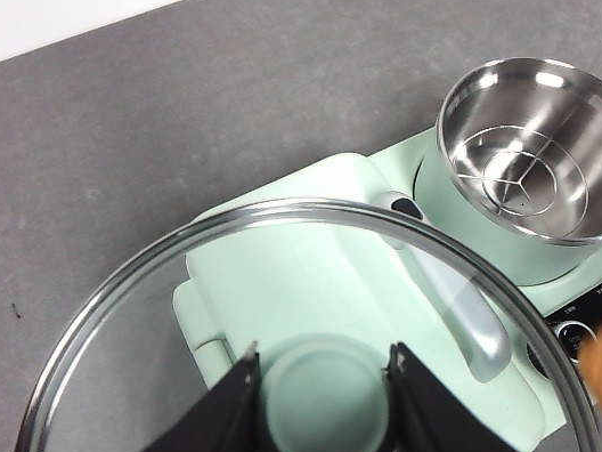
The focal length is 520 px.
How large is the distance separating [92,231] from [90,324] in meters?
0.354

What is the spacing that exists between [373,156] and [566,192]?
0.525 feet

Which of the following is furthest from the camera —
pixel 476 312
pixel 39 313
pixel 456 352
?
pixel 39 313

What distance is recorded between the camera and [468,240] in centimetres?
37.3

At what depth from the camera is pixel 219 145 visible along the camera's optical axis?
0.524m

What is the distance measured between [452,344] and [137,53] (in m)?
0.451

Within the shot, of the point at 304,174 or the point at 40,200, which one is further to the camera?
the point at 40,200

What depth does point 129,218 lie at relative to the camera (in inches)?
19.09

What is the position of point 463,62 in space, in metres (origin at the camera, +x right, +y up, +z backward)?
(0.183, 0.184, -0.583)

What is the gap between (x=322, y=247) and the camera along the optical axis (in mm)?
377

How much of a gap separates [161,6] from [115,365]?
0.410 meters

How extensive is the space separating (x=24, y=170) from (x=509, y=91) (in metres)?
0.439

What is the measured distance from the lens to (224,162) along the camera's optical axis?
1.687 feet

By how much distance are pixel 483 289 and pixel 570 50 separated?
54.2 centimetres

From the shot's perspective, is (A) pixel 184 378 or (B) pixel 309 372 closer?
(B) pixel 309 372

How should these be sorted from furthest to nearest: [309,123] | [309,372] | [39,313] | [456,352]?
[309,123] > [39,313] > [456,352] > [309,372]

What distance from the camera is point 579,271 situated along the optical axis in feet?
1.335

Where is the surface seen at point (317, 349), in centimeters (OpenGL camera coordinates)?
(0.3, -2.5, -10.5)

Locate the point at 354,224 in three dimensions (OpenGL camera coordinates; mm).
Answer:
(18, 1, -173)

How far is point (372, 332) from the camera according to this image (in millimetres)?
348

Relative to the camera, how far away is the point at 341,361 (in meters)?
0.104

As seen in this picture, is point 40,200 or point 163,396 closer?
point 163,396

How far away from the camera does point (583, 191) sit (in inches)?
15.99
